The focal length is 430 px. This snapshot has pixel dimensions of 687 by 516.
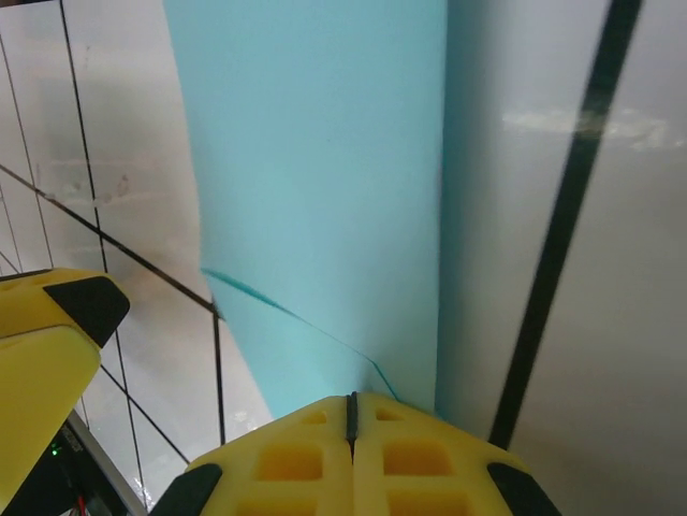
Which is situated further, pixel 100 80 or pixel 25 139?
pixel 25 139

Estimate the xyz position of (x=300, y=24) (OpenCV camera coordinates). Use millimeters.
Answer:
(-9, -50, 89)

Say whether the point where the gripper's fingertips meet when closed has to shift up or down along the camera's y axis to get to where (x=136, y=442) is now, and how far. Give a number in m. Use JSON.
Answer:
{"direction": "down", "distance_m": 0.077}

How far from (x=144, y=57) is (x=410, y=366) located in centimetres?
12.7

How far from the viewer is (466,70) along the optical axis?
0.228ft

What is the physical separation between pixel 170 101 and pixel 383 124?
0.276 ft

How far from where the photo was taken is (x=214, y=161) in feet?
0.408

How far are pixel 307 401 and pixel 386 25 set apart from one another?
9.7 cm

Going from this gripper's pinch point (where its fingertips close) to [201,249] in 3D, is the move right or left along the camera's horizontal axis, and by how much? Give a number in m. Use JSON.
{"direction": "left", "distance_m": 0.050}

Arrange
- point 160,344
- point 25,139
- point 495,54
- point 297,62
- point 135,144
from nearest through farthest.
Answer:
point 495,54
point 297,62
point 135,144
point 160,344
point 25,139

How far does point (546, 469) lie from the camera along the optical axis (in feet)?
0.257

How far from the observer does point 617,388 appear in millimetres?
67

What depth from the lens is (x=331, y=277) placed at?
10.2cm

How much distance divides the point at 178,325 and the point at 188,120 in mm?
84

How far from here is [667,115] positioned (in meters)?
0.054

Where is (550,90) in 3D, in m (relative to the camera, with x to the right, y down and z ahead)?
(0.031, -0.025, 0.062)

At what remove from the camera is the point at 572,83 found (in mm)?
60

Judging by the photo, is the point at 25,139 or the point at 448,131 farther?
the point at 25,139

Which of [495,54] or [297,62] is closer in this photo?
[495,54]

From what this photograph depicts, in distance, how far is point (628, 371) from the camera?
0.213 feet

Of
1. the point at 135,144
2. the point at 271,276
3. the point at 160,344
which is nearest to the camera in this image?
the point at 271,276

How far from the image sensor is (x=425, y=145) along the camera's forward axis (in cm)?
7.6

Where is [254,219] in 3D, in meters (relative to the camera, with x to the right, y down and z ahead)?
(-0.024, -0.012, 0.118)

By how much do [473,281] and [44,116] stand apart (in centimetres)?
24.0

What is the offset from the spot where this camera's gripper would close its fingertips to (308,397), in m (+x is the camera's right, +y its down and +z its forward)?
(-0.012, 0.004, 0.028)

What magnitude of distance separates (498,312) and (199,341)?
12.2 cm

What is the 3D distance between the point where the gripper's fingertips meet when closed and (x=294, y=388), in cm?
3.7
